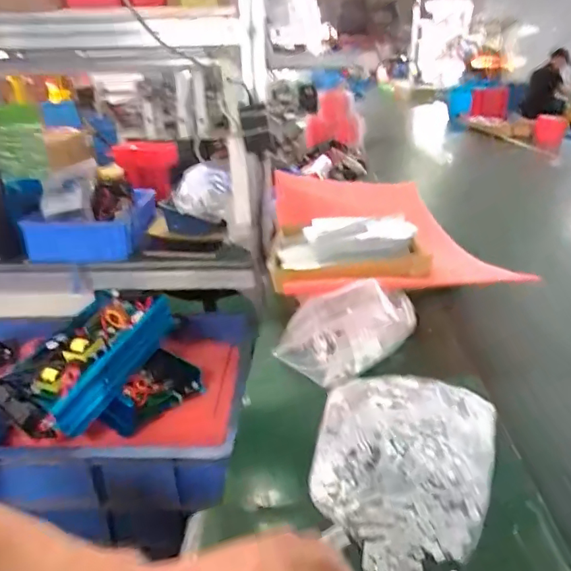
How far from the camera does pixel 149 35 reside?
75.7 cm

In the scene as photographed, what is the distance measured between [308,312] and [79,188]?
2.164ft

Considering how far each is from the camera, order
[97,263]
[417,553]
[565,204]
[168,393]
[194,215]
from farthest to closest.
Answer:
[565,204] > [194,215] > [97,263] > [168,393] > [417,553]

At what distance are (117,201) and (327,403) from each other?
73.4cm

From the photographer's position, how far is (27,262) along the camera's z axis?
98.1cm

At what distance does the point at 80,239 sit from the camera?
0.959m

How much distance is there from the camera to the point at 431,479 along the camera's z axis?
44.2 cm

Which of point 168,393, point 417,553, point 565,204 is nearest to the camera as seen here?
point 417,553

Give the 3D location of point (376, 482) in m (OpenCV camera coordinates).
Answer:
(0.083, 0.181, 0.440)

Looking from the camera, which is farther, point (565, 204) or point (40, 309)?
point (565, 204)

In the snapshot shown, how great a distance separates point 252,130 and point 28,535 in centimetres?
68.2

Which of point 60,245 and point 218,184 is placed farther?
point 218,184

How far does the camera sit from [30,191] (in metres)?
1.028

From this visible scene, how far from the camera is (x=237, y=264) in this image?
0.970 metres

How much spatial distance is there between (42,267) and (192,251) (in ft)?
1.006

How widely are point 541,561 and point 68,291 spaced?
3.077ft

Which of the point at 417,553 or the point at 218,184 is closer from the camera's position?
the point at 417,553

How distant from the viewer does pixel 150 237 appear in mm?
1079

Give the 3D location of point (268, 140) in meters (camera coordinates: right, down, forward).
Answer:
(-0.030, -0.255, 0.828)

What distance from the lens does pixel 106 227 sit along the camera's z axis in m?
0.934

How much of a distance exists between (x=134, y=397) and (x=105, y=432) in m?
0.065

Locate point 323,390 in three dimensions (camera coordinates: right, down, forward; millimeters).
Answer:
(45, 123, 563)

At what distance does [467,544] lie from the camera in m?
0.383
